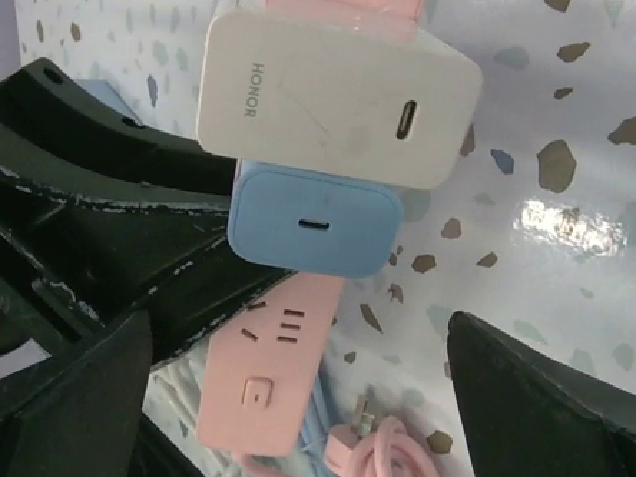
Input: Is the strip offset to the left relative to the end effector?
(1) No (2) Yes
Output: (2) Yes
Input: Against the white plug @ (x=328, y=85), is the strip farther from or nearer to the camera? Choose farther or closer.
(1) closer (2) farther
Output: (2) farther
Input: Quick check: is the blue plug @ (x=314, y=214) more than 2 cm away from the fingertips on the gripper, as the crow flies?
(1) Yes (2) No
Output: (1) Yes
